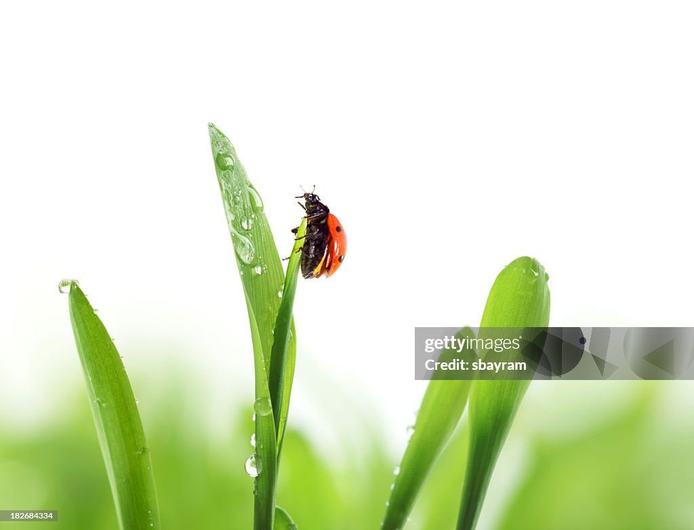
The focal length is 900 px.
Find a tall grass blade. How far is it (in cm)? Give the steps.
Position in the image: (284, 339)
Opposite edges: (278, 455), (303, 220)
Apparent span = √((303 − 278)² + (455 − 220)²) = 236 px
True span ≈ 2.0 cm
Depth = focal length × true span / apparent span = 900 × 2.0 / 236 = 7.6 cm
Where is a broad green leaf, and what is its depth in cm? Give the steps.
Position in the image: (252, 242)
Opposite edges: (210, 123), (285, 384)
Apparent span = √((285 − 210)² + (384 − 123)²) = 272 px
True span ≈ 2.3 cm
Depth = focal length × true span / apparent span = 900 × 2.3 / 272 = 7.6 cm
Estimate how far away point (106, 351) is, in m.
0.08
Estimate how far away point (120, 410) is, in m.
0.08
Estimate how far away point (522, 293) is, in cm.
8.0
